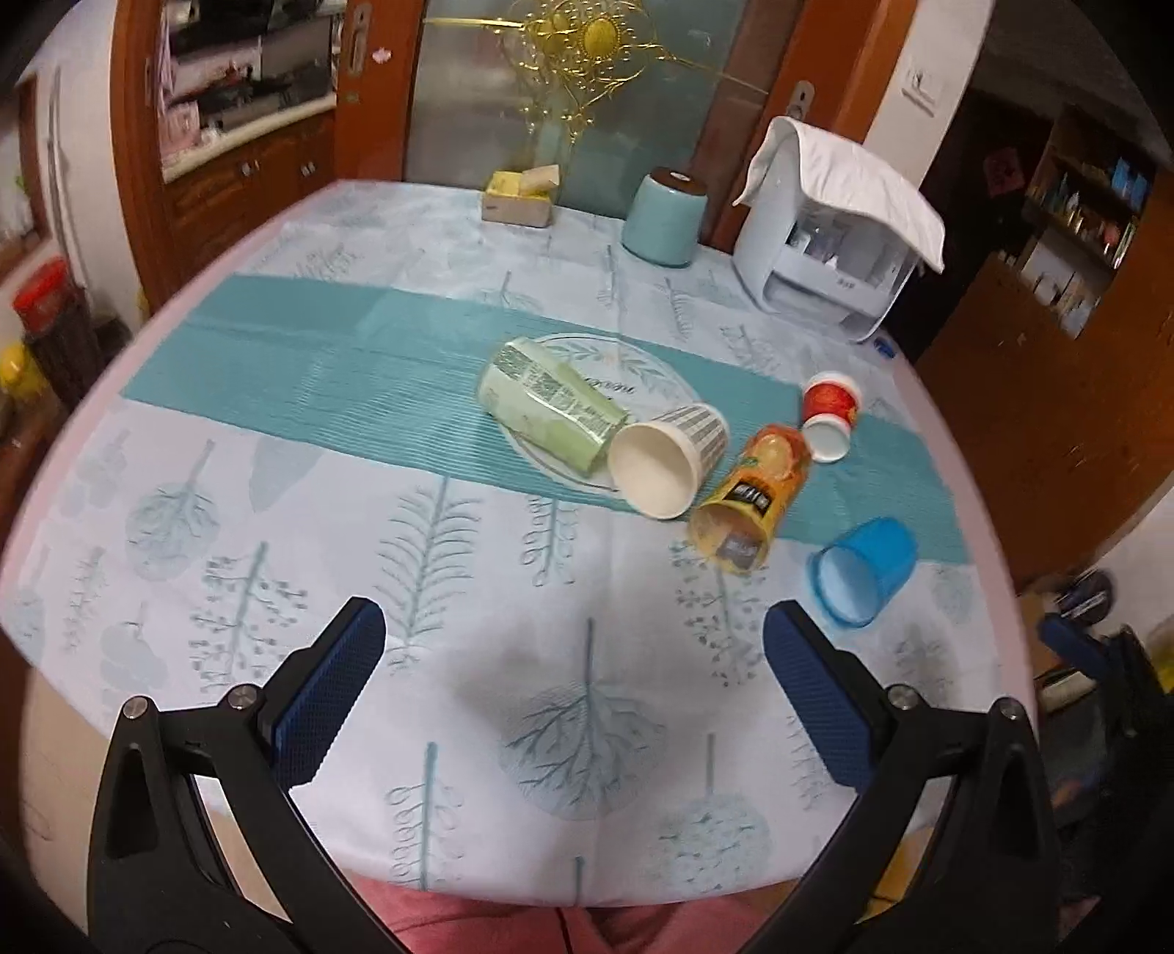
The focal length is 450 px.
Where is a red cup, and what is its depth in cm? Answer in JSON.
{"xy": [829, 395], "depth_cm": 41.8}
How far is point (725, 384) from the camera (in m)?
0.48
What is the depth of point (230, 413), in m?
0.31
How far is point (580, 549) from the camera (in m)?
0.31
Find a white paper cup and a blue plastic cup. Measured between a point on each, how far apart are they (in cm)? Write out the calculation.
White paper cup: at (662, 459), depth ≈ 31.6 cm
Blue plastic cup: at (858, 571), depth ≈ 29.7 cm
Offset across the image ≈ 18.3 cm
Depth offset = 31.6 − 29.7 = 1.9 cm
Straight-line distance = √(offset across the image² + depth offset²) = √(18.3² + 1.9²) = 18.4 cm
